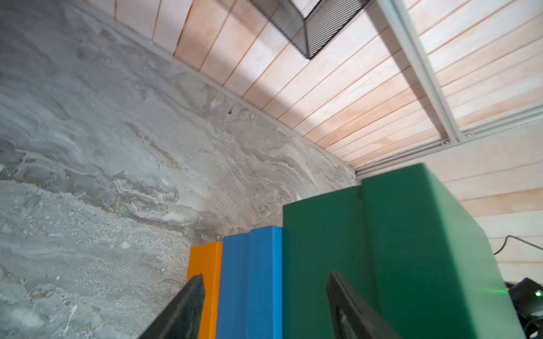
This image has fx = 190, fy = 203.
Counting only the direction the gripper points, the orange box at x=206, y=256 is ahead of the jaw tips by 14.4 centimetres.
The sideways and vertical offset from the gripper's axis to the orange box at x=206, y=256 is 9.2 centimetres to the left and 15.0 centimetres down.
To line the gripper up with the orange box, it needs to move 9.2 centimetres to the left.
